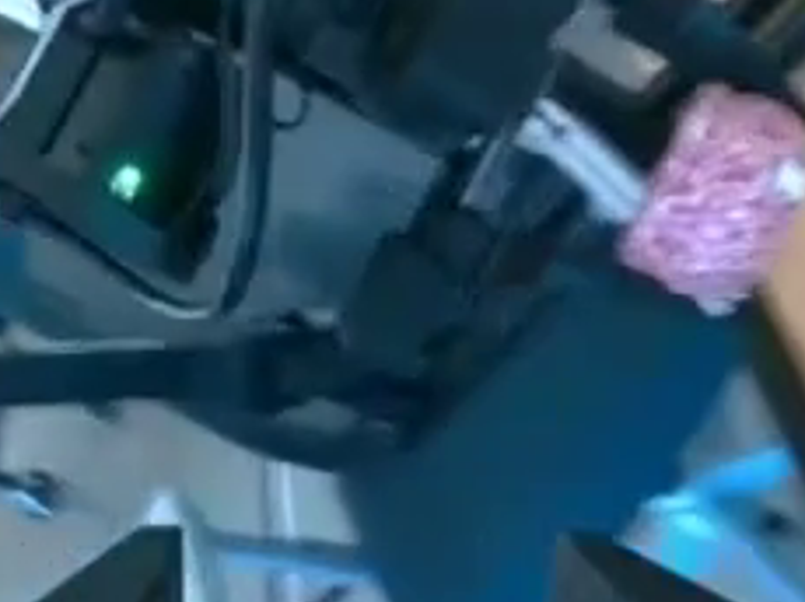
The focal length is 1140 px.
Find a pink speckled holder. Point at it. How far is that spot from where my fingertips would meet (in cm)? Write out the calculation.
Where the fingertips would meet: at (382, 579), depth ≈ 10.9 cm
Pink speckled holder: at (733, 180), depth ≈ 34.4 cm
Ahead = object depth - fingertip depth = 34.4 - 10.9 = 23.5 cm
Right of the fingertips ≈ 12.9 cm
Down from the fingertips ≈ -8.1 cm
Distance = √(ahead² + right² + down²) = √(23.5² + 12.9² + (-8.1)²) = 28.0 cm
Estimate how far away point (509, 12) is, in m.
0.31
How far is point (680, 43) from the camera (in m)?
0.34
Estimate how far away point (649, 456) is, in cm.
108.5
